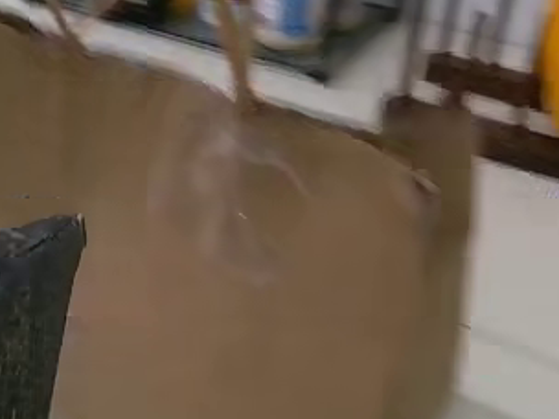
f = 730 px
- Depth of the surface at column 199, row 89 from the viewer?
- 19.9cm
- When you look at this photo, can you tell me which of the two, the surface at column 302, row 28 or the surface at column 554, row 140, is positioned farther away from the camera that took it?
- the surface at column 302, row 28
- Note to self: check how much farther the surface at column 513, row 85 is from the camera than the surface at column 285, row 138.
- 33.2cm
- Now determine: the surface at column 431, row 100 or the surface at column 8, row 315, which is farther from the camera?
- the surface at column 431, row 100
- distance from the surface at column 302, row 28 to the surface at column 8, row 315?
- 51.2cm
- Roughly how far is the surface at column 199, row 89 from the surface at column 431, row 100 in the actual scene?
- 35.4cm
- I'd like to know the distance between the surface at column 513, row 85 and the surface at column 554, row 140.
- 8.2cm
